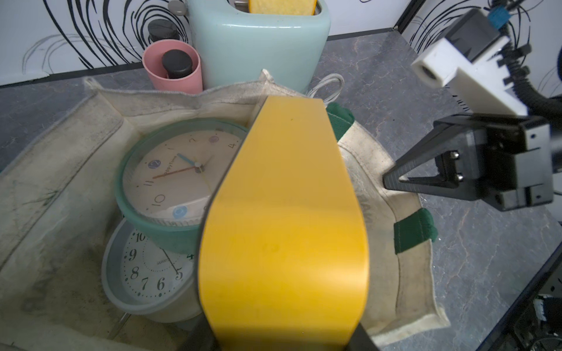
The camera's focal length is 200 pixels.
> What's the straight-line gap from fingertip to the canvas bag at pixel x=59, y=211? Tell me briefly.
My estimate: 15.1cm.
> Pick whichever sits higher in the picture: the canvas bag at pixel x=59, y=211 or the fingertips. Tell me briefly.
In the picture, the canvas bag at pixel x=59, y=211 appears higher than the fingertips.
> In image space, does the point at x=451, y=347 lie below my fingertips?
Yes.
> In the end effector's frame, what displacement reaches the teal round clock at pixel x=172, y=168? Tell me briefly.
Move 8.5cm to the left, 2.3cm up and 8.1cm forward.
